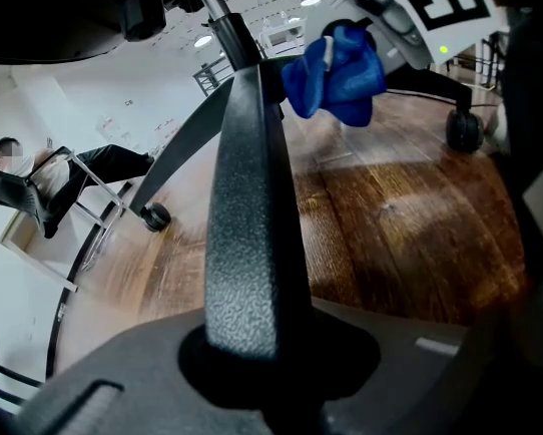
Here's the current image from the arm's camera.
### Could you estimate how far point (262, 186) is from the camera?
Around 71 mm.

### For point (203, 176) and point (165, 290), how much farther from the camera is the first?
Around 202 mm.

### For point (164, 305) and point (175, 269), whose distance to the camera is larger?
Point (175, 269).

